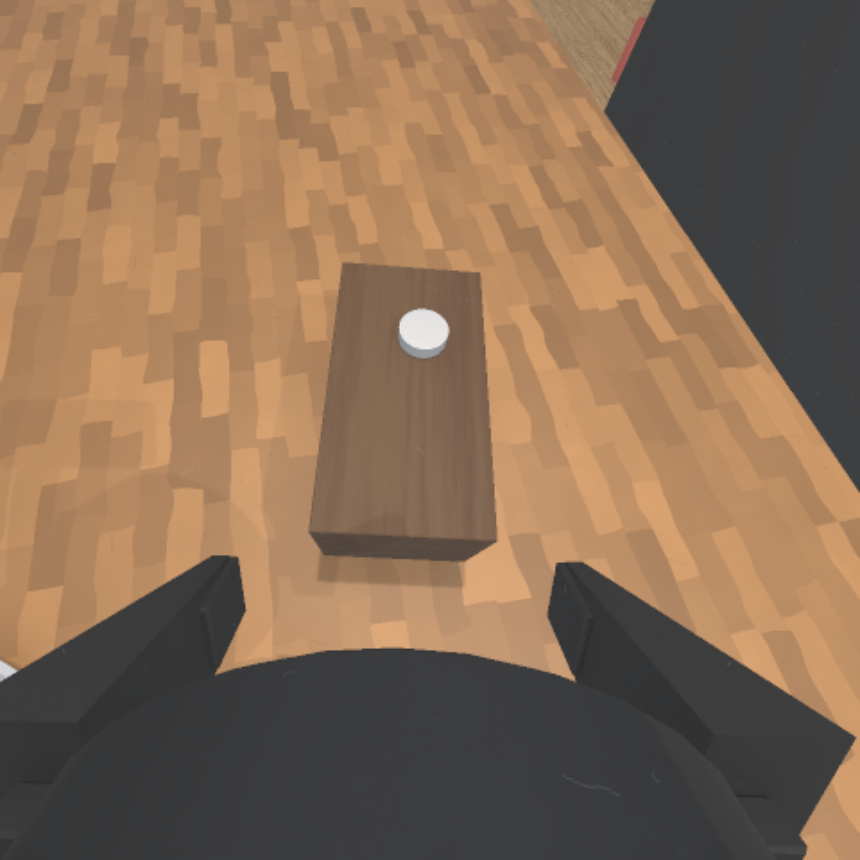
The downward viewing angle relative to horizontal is 64°.
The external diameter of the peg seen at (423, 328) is 25 mm.
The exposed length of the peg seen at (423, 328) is 7 mm.
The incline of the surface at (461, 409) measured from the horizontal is 0°.
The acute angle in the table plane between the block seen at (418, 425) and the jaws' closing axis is 89°.
